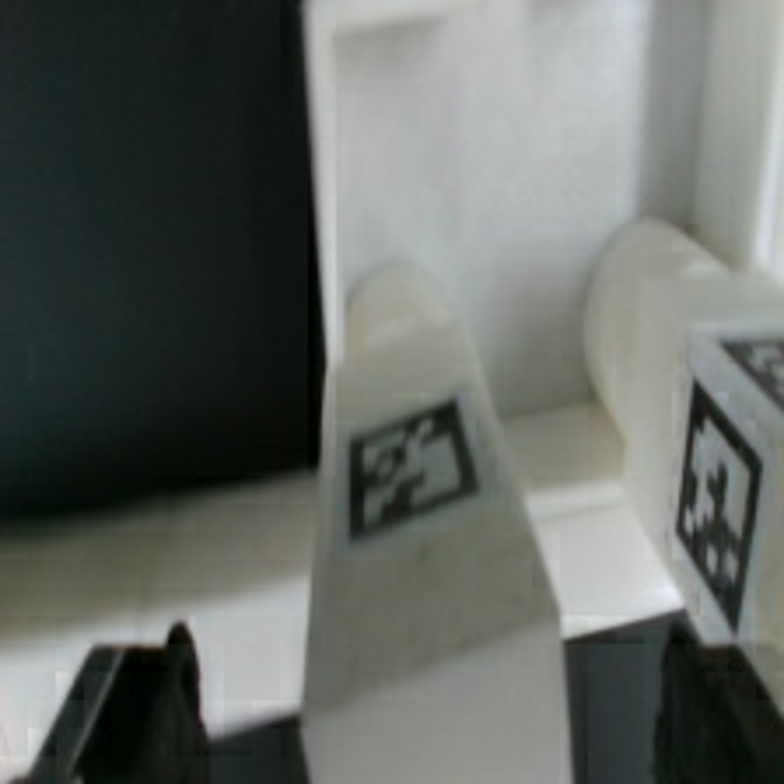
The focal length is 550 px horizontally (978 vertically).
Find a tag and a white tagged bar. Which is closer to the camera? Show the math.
Tag: at (701, 386), depth ≈ 10.6 cm
White tagged bar: at (428, 526), depth ≈ 8.3 cm
Comparison: 8.3 < 10.6
Closer: white tagged bar
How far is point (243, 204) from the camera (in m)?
0.14
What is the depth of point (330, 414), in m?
0.11
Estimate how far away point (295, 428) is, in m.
0.15
